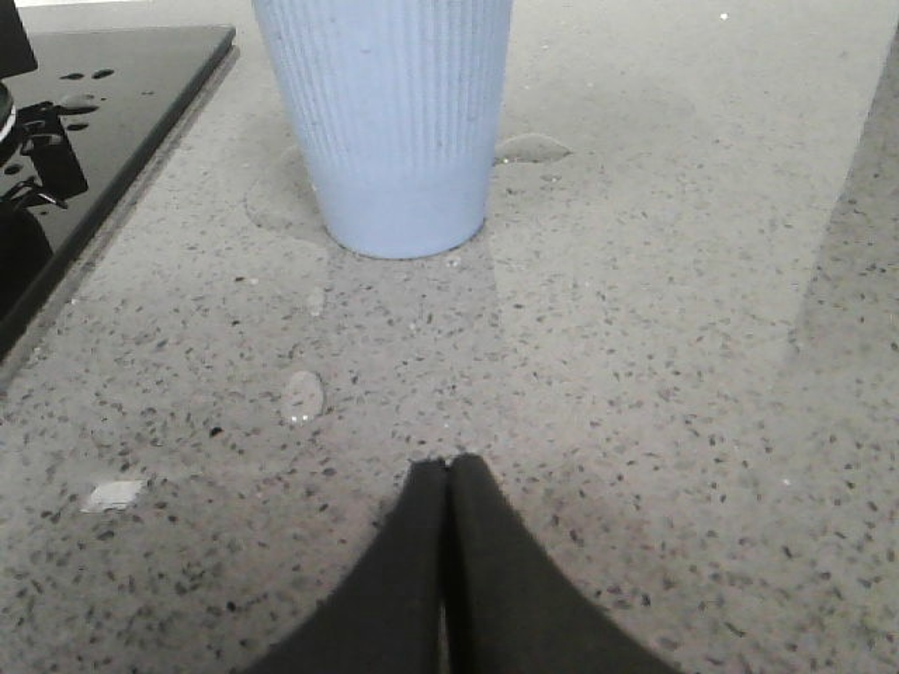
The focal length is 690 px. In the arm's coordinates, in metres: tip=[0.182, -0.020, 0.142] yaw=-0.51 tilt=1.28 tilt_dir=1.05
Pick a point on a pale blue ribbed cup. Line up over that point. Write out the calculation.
Pale blue ribbed cup: pixel (395, 127)
Spot straight below the gripper: (461, 624)
Gap right in the image ≈ -0.016 m
Gap up in the image ≈ 0.109 m
Image right, in the arm's axes = (cos(yaw), sin(yaw)) = (cos(-0.51), sin(-0.51)) = (0.873, -0.488)
Image up, in the arm's axes = (-sin(yaw), cos(yaw)) = (0.488, 0.873)
Move = gap right * image right + gap up * image up = -0.016 * (0.873, -0.488) + 0.109 * (0.488, 0.873) = (0.039, 0.103) m
Target = tip + move = (0.182, -0.020) + (0.039, 0.103) = (0.221, 0.083) m
Distance to move = sqrt(0.039^2 + 0.103^2) = 0.110 m
Already lined up (within 0.02 m)? 0.110 >= 0.02, so no
